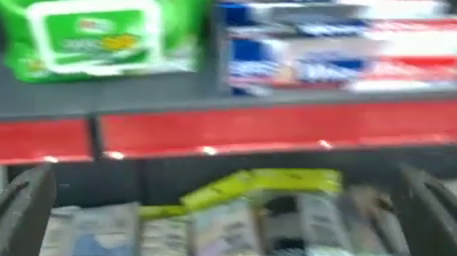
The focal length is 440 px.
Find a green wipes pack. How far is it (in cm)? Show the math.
Position in the image: (99, 15)
Edge pixels: (4, 24), (204, 11)
Size in pixels = √((204 - 4)² + (24 - 11)²) = 200 px
Physical size ≈ 18.7 cm
Depth = focal length × physical size / size in pixels = 440 × 18.7 / 200 = 41.1 cm
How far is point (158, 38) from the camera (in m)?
0.425
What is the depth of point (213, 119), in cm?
41.3
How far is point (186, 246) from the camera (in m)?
0.775
